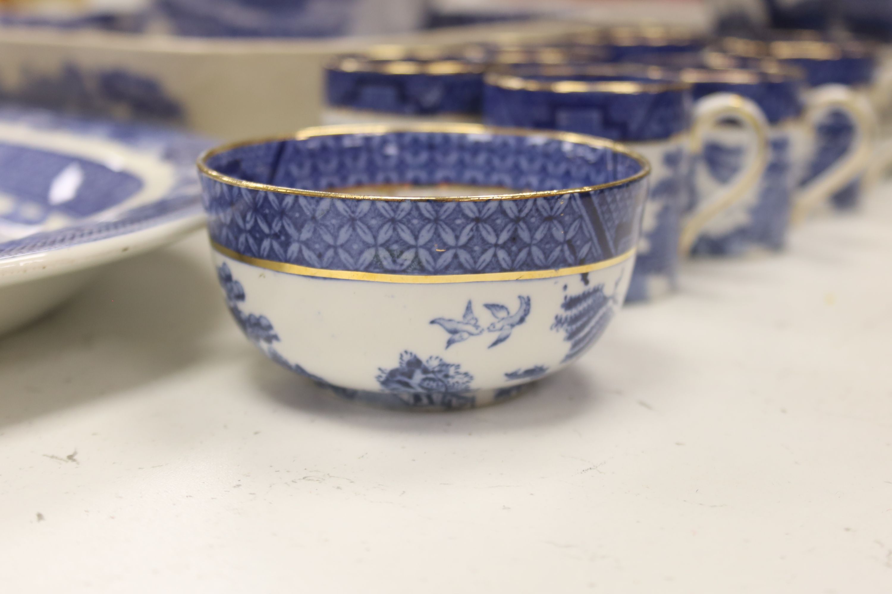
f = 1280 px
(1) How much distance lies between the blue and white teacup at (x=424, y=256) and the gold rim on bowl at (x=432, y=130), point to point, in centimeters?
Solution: 9 cm
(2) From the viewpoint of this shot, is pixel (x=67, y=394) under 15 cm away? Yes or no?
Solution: no
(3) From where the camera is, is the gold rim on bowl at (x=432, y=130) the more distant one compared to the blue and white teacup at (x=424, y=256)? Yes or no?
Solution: yes
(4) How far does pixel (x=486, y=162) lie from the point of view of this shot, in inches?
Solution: 14 in
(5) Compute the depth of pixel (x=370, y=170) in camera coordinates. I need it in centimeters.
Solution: 35 cm
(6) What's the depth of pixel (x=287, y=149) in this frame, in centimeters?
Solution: 34 cm
